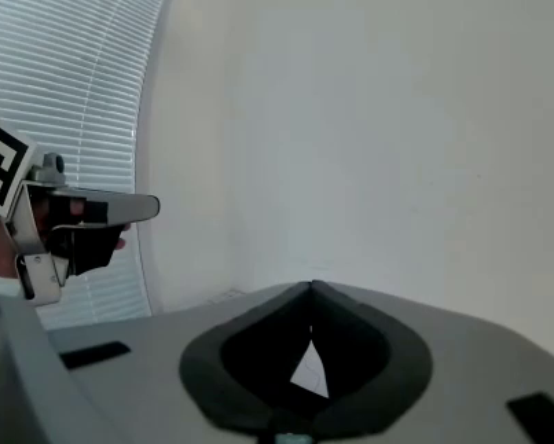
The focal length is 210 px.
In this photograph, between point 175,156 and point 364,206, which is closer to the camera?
point 364,206

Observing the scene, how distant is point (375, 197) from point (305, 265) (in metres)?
0.270

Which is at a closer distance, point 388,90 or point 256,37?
point 388,90

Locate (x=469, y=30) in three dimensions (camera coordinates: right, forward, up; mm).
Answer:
(421, 216, 416)

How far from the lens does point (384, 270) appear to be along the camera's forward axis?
1.465 ft

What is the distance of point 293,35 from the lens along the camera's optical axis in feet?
1.614

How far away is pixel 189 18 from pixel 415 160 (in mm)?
947

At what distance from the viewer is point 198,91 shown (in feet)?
2.138

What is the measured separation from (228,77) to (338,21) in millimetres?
458

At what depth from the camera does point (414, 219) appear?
389 millimetres

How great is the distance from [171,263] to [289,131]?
0.528 meters

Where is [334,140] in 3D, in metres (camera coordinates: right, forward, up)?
(0.141, 0.472, 0.200)

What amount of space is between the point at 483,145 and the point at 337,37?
0.466 m

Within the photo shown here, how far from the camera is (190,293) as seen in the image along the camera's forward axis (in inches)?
26.31

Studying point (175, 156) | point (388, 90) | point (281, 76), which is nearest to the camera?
point (388, 90)

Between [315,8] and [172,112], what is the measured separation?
0.568 m

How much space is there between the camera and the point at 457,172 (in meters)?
0.317

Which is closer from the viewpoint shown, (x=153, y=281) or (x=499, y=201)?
(x=499, y=201)

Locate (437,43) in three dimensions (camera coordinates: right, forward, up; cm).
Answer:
(35.5, 27.1, 39.6)

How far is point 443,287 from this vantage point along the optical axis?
0.367m

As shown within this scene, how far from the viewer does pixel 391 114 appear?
0.378 metres

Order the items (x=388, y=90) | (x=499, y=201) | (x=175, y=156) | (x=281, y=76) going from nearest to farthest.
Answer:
(x=499, y=201), (x=388, y=90), (x=281, y=76), (x=175, y=156)

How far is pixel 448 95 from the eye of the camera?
0.292 metres
